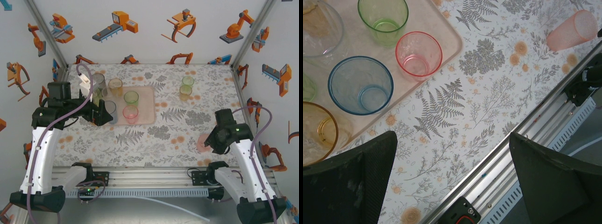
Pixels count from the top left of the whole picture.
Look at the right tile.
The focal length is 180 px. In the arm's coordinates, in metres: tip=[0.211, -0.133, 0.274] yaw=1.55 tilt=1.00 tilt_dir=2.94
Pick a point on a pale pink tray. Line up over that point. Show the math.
Pale pink tray: at (445, 39)
Where the gripper would land: (421, 132)
Offset right in the image ≈ 0.053 m
Offset up in the image ≈ 0.221 m
Image right, in the arm's axes = (cos(yaw), sin(yaw)) = (cos(1.55), sin(1.55)) = (0.021, 1.000)
Image up, in the arm's axes = (-sin(yaw), cos(yaw)) = (-1.000, 0.021)
Move = offset right × image right + offset up × image up = 0.053 × (0.021, 1.000) + 0.221 × (-1.000, 0.021) = (-0.220, 0.058) m
Target = tip + move = (0.211, -0.133) + (-0.220, 0.058) = (-0.009, -0.075) m
Length of the move = √((-0.220)² + 0.058²) = 0.228 m
Lined up before the move (within 0.02 m)? 0.228 ≥ 0.02, so no
